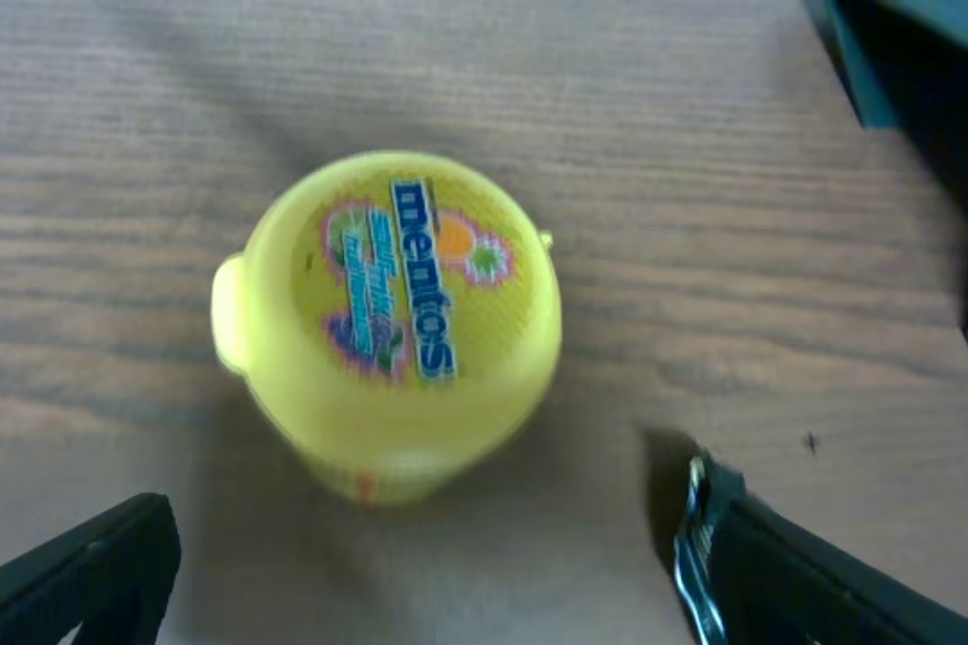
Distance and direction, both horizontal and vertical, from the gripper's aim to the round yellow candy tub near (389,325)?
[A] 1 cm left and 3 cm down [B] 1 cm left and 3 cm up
B
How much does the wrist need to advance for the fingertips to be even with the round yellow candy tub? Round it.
1 cm
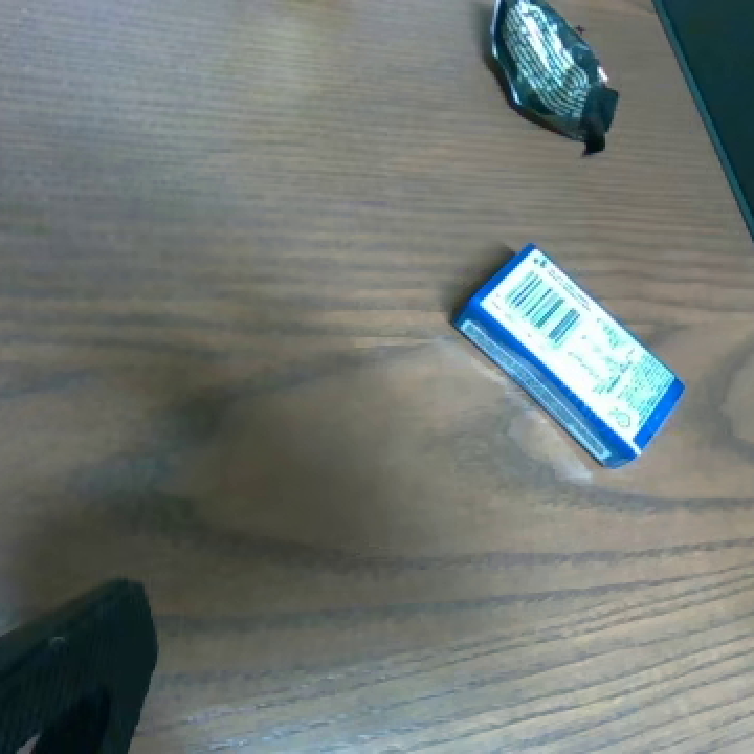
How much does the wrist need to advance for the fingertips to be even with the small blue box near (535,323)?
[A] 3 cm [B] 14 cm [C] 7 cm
B
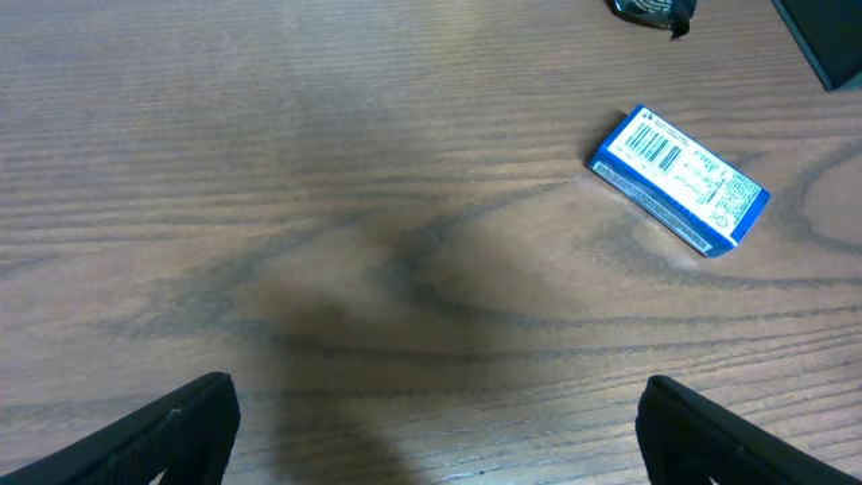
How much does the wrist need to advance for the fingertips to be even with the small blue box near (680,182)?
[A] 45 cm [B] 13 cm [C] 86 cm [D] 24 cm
B
